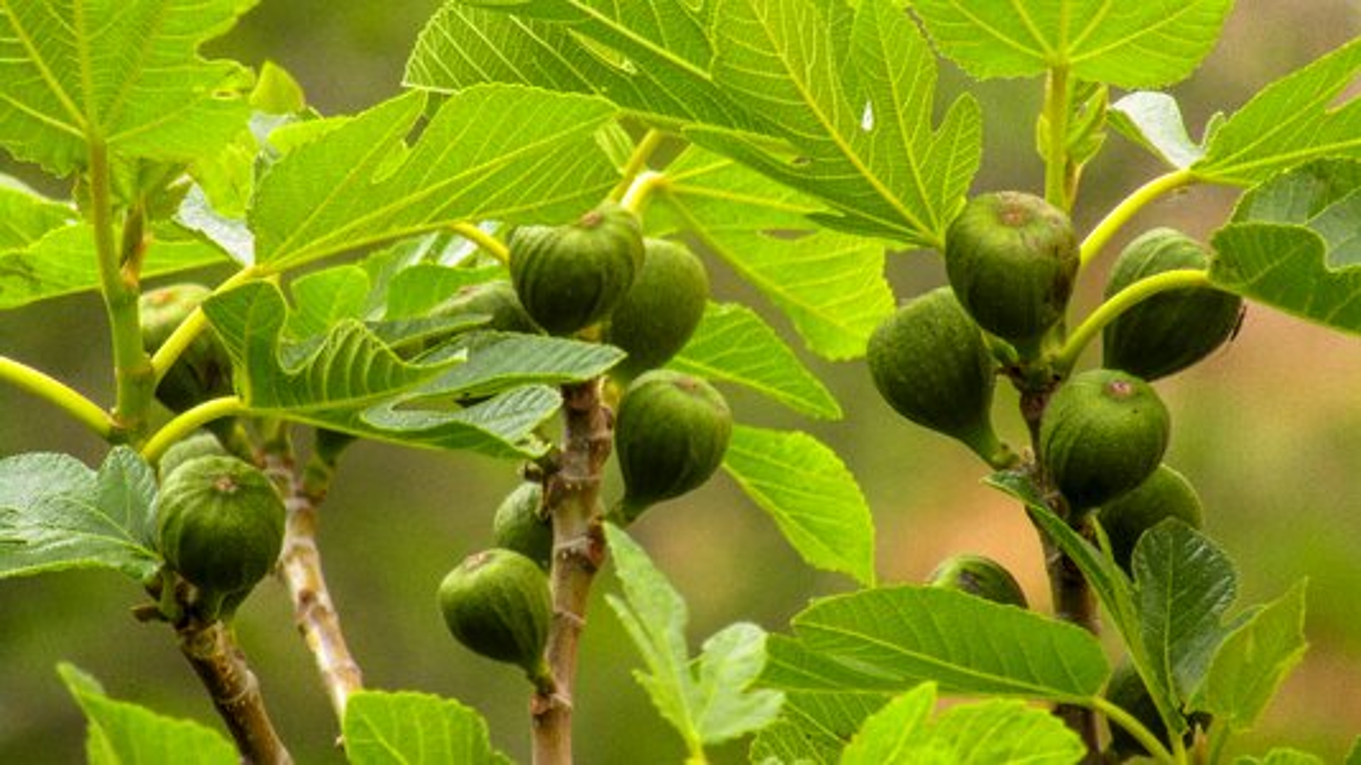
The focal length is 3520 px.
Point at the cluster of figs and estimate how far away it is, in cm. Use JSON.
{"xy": [1076, 406], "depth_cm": 95.4}
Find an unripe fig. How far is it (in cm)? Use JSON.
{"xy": [936, 371], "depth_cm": 100.1}
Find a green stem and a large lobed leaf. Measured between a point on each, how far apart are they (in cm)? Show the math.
Green stem: at (118, 307), depth ≈ 97.5 cm
Large lobed leaf: at (434, 172), depth ≈ 96.3 cm
Gap across the image ≈ 9.6 cm
Depth gap = 97.5 − 96.3 = 1.2 cm
Straight-line distance = √(gap across the image² + depth gap²) = √(9.6² + 1.2²) = 9.7 cm
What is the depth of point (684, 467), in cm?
105.4
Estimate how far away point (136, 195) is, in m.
0.978
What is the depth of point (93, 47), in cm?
92.0
